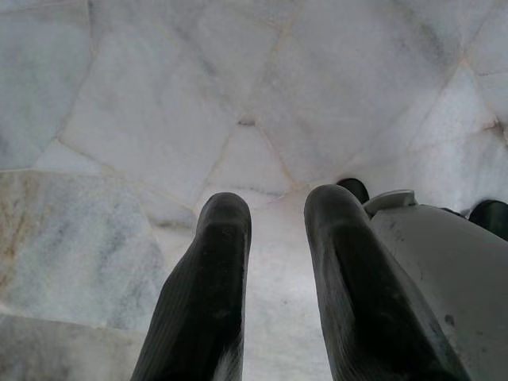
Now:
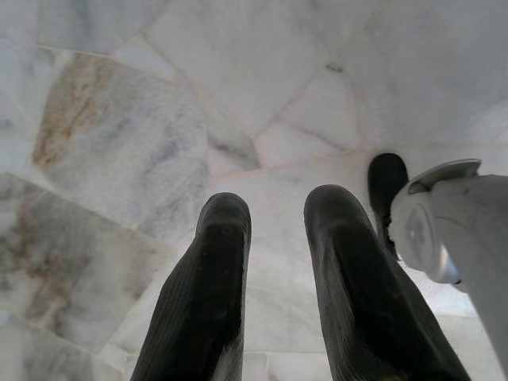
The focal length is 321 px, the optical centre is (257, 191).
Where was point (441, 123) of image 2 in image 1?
[358, 146]
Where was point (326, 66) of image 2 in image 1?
[238, 123]
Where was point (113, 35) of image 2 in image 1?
[29, 147]
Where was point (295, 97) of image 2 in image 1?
[219, 159]
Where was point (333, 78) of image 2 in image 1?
[248, 132]
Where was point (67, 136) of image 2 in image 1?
[11, 255]
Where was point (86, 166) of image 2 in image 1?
[39, 279]
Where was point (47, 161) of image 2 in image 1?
out of view
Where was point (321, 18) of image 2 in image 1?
[220, 81]
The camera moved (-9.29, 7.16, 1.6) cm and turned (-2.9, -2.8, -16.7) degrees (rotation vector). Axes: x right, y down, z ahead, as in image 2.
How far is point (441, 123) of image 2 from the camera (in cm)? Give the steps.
Same point in image 1: (358, 146)
Lens distortion: small
With the camera's turn undone = (358, 146) rotated by (2.9, 2.8, 16.7) degrees = (387, 163)
Shift in x = 387 - 441 = -54 px
Pixels from centre = 387 - 257 = 130 px
Depth = (focal length * move right - pixels from centre * move ahead) / shift = (321 * (-9.29) - 130 * 1.6) / (-54) = (-2982.09 - 208) / (-54) = -3190.09 / (-54) = 59.1 cm
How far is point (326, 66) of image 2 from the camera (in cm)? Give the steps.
Same point in image 1: (238, 123)
Lens distortion: small
With the camera's turn undone = (238, 123) rotated by (2.9, 2.8, 16.7) degrees = (276, 106)
Shift in x = 276 - 326 = -50 px
Pixels from centre = 276 - 257 = 19 px
Depth = (focal length * move right - pixels from centre * move ahead) / shift = (321 * (-9.29) - 19 * 1.6) / (-50) = (-2982.09 - 30.4) / (-50) = -3012.49 / (-50) = 60.2 cm
